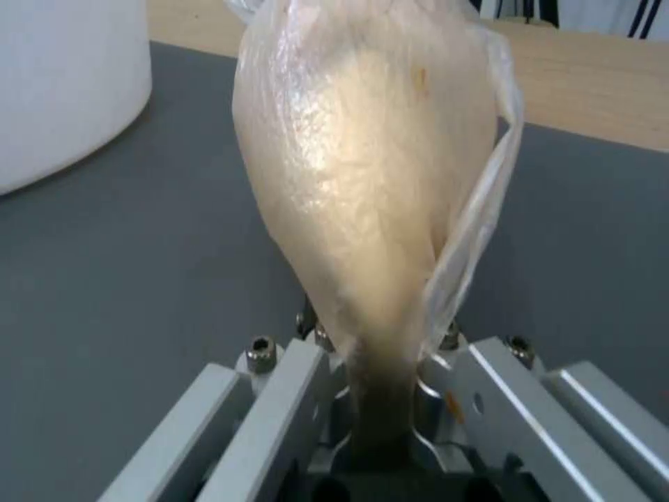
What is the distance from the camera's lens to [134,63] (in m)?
0.208

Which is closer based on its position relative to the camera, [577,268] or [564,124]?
[577,268]

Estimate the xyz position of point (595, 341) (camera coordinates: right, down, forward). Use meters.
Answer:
(0.086, 0.022, 0.111)

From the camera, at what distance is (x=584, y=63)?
0.299 meters

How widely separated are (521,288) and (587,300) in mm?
22

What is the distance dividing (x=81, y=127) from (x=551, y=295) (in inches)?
9.21

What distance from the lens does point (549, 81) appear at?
0.264 meters

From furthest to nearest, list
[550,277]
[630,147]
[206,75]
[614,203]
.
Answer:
[206,75] → [630,147] → [614,203] → [550,277]

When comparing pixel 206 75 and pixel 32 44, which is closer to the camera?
pixel 32 44

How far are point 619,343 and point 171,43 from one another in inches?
13.75

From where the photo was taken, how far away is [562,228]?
0.144 m

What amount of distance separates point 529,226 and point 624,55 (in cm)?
28.7

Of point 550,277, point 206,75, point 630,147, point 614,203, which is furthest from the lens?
point 206,75

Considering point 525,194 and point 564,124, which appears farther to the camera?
point 564,124

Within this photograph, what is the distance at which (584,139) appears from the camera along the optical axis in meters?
0.198

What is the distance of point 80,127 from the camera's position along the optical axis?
0.601ft

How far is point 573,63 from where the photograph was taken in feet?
0.969

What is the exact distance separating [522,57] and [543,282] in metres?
0.249

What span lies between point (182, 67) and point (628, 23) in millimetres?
2740

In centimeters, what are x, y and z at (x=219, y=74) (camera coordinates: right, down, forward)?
(-8.7, -10.1, 25.7)

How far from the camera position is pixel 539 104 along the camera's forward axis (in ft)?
0.762

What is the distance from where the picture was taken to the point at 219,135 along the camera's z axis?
0.650ft

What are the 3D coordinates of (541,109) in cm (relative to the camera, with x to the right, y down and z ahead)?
(13.9, -7.2, 22.6)
